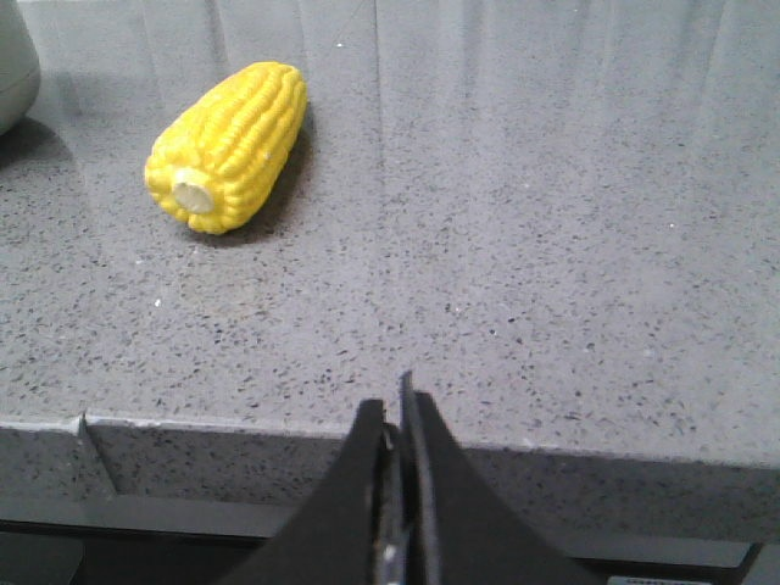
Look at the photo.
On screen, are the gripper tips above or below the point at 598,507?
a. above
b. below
a

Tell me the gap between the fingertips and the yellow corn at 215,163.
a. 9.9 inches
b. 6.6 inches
b

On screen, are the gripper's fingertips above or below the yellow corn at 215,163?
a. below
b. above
a

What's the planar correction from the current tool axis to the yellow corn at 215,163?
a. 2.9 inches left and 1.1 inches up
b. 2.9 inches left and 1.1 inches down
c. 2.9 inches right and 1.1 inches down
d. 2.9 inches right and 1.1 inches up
a

